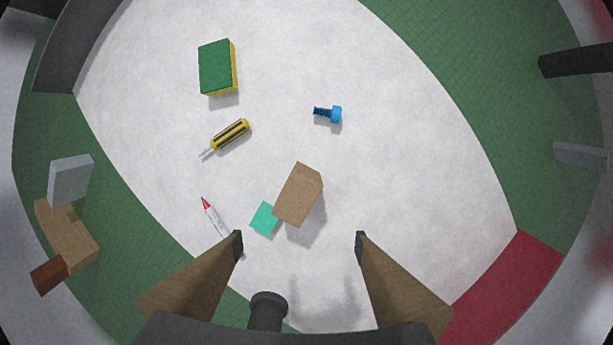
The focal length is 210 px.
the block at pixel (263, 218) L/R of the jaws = left
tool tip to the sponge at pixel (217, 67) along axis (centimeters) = 17.3
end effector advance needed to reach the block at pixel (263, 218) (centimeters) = 18.1
